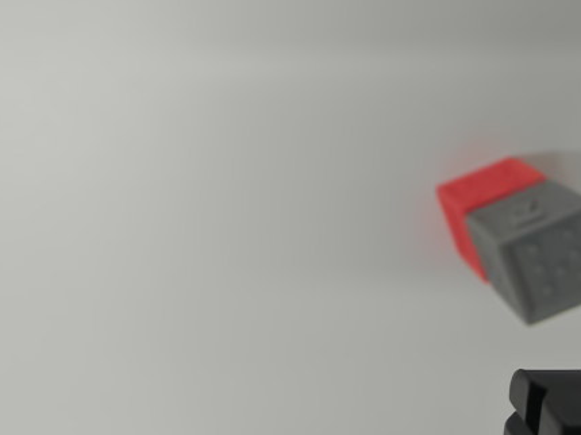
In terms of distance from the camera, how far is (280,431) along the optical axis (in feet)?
1.69

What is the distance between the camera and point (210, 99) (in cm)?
44.7

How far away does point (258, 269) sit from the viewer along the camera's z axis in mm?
480

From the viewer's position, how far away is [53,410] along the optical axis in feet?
1.64

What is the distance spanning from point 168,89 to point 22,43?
0.10 m

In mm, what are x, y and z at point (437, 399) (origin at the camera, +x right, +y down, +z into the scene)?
(107, 133, 515)

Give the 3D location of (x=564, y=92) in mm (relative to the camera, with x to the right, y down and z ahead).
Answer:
(178, -82, 460)

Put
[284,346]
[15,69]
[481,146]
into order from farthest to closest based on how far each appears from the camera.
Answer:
[284,346], [481,146], [15,69]

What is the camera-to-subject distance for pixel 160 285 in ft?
1.57

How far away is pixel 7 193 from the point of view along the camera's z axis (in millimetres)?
455

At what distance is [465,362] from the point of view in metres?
0.51

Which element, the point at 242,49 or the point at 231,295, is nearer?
the point at 242,49

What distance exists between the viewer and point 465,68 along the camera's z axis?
452 millimetres

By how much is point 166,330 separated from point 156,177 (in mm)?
112

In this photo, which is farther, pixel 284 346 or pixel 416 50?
pixel 284 346

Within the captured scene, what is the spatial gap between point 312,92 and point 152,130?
110 millimetres

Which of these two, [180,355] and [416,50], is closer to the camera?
[416,50]

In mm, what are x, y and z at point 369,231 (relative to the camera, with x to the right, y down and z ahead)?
(55, 10, 478)

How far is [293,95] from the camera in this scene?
0.45 m

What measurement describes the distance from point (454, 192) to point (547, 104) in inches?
3.35

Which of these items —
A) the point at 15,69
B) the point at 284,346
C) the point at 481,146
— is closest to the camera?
the point at 15,69

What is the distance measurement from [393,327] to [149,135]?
0.721 feet

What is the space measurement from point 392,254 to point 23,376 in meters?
0.28
